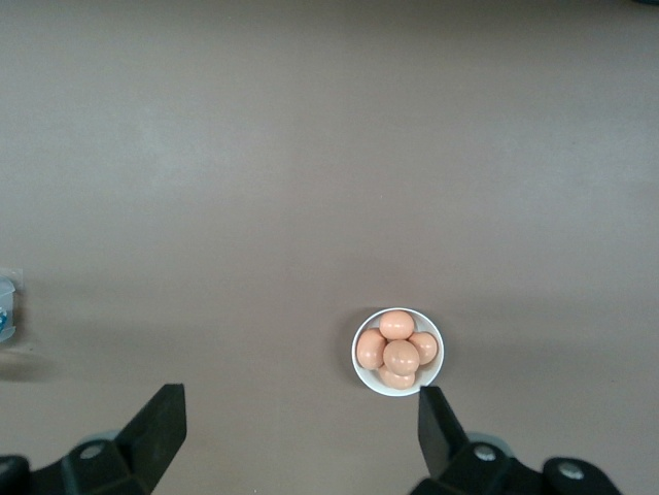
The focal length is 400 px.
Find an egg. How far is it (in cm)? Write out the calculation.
Position in the image: (372, 342)
Endpoints: (367, 368), (373, 328)
Span in the image = √((373 − 367)² + (368 − 328)²) = 40 px
True span ≈ 5.1 cm
Depth = focal length × true span / span in the image = 400 × 5.1 / 40 = 51.0 cm
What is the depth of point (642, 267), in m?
0.541
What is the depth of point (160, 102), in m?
0.531
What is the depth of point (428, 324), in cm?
53.0
